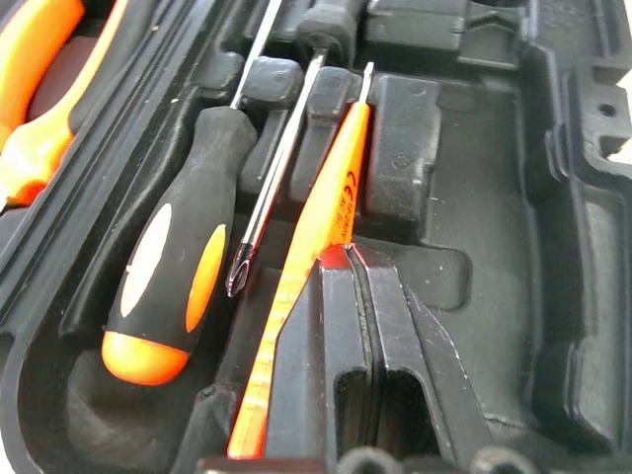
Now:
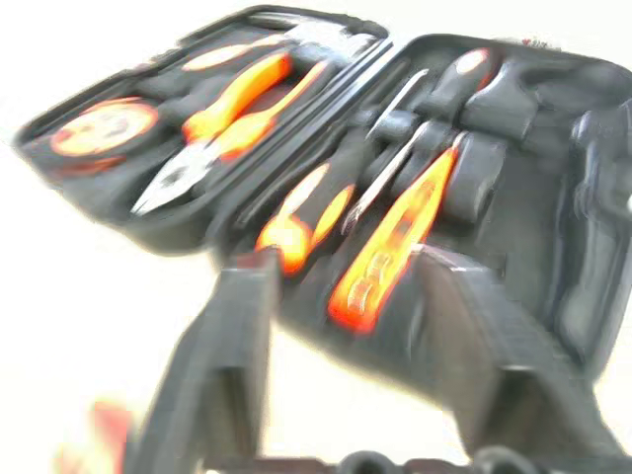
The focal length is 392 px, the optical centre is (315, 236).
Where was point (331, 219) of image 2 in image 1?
[207, 280]
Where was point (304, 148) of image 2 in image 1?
[139, 157]
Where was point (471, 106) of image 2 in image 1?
[377, 11]
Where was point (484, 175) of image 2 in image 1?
[418, 141]
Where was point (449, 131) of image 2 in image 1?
[354, 67]
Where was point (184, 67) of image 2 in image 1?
out of view
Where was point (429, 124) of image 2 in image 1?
[322, 62]
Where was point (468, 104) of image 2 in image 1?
[372, 8]
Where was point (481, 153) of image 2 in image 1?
[406, 102]
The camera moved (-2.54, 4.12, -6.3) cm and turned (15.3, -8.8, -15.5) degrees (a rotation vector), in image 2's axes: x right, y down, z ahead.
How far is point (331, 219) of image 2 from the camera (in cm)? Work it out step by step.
Match in image 1: (207, 280)
Lens distortion: small
With the camera's turn undone = (207, 280) rotated by (-15.3, 8.8, 15.5) degrees = (243, 363)
Shift in y = 363 - 219 = 144 px
Pixels from centre = 363 - 236 = 127 px
Depth = (focal length * move down - pixels from centre * move ahead) / shift = (392 * 4.12 - 127 * (-6.3)) / 144 = (1615.04 - (-800.1)) / 144 = 2415.14 / 144 = 16.8 cm
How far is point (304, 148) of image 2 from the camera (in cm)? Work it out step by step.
Match in image 1: (139, 157)
Lens distortion: small
With the camera's turn undone = (139, 157) rotated by (-15.3, 8.8, 15.5) degrees = (222, 230)
Shift in x = 222 - 304 = -82 px
Pixels from centre = 222 - 315 = -93 px
Depth = (focal length * move right - pixels from centre * move ahead) / shift = (392 * (-2.54) - (-93) * (-6.3)) / (-82) = (-995.68 - 585.9) / (-82) = -1581.58 / (-82) = 19.3 cm
